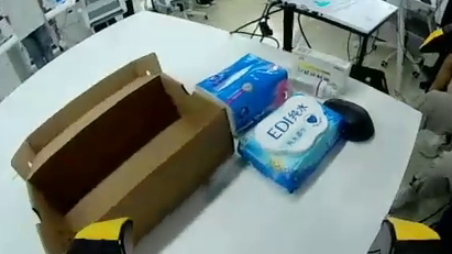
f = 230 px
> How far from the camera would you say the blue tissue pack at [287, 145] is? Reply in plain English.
From the viewpoint of this photo, the blue tissue pack at [287, 145] is 28.4 centimeters away.
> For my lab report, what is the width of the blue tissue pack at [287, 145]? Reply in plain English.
The real-world width of the blue tissue pack at [287, 145] is close to 13.0 centimeters.
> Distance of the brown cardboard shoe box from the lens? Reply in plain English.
From where the picture was taken, the brown cardboard shoe box is about 35.9 centimeters away.
